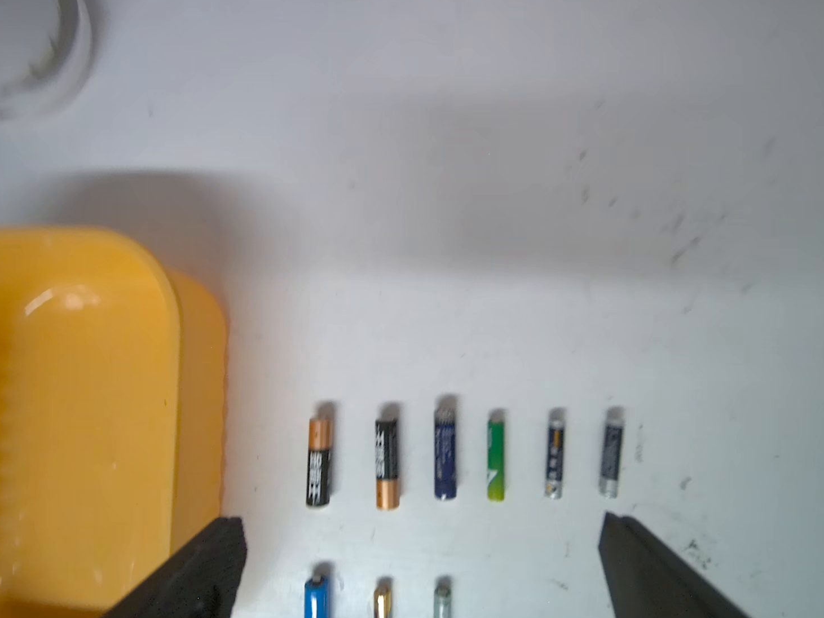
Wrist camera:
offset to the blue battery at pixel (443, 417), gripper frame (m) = right 0.013, down 0.058, forward 0.112
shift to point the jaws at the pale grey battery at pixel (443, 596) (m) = right 0.014, down 0.146
